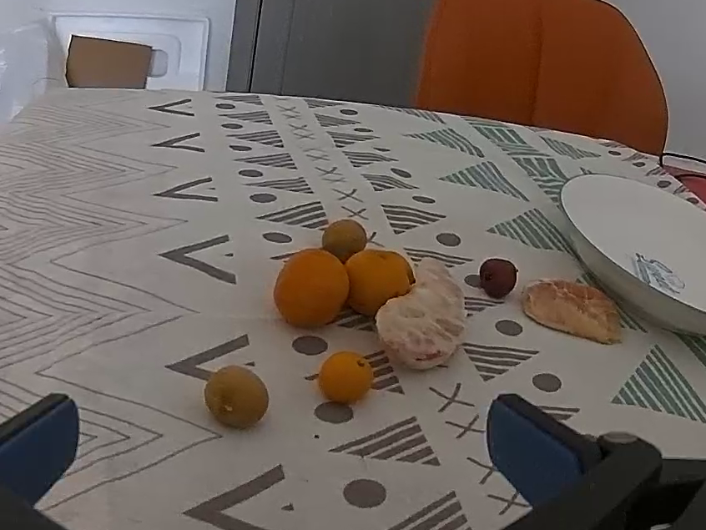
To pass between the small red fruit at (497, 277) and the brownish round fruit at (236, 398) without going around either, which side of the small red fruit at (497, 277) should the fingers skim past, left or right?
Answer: Left
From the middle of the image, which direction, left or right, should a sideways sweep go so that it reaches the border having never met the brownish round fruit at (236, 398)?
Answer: Right
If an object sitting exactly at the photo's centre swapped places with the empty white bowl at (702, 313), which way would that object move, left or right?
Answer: Right
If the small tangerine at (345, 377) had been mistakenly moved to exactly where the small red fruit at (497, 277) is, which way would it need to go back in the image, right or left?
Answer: Left
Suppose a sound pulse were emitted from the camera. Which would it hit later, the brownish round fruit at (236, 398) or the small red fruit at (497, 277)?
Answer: The small red fruit
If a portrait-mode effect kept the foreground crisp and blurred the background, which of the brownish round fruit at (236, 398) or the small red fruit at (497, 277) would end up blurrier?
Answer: The small red fruit
